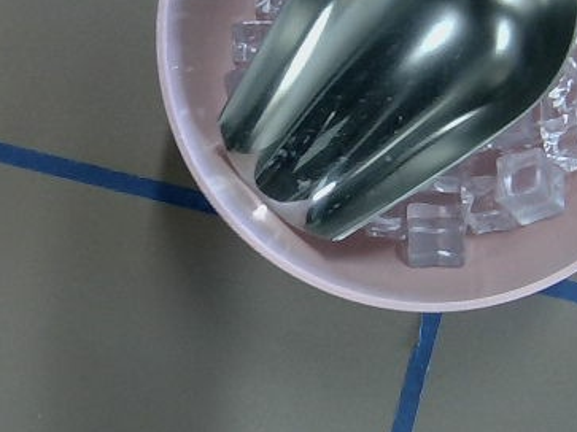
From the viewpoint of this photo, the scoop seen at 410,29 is 28 centimeters away.
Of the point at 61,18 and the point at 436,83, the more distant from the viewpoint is the point at 61,18.
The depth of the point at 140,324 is 37 centimeters.
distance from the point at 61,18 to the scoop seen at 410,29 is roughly 18 centimeters
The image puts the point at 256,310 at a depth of 37 centimeters.
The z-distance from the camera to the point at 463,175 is 32 centimeters.
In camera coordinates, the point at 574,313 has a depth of 37 centimeters.
